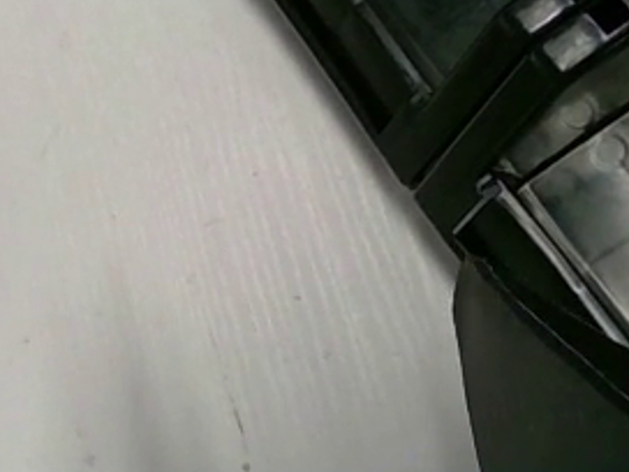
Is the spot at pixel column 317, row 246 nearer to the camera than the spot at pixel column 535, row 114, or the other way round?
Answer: the spot at pixel column 535, row 114
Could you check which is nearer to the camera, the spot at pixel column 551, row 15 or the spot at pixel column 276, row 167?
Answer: The spot at pixel column 551, row 15 is nearer.
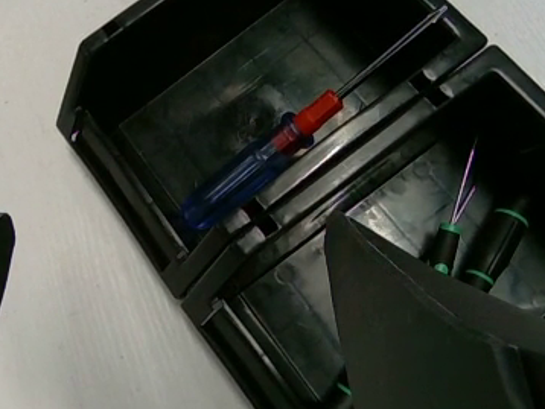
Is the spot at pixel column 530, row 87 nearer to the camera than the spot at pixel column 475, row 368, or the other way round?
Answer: the spot at pixel column 475, row 368
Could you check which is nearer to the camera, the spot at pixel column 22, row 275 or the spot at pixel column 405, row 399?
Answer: The spot at pixel column 405, row 399 is nearer.
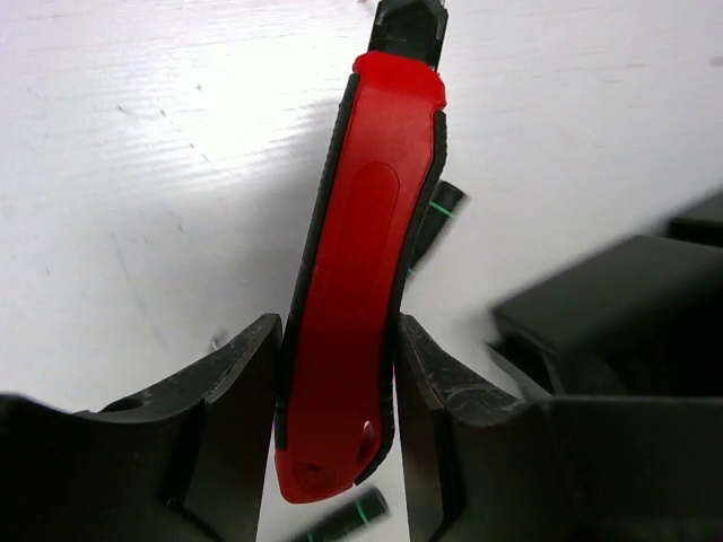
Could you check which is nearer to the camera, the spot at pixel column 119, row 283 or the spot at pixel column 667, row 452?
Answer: The spot at pixel column 667, row 452 is nearer.
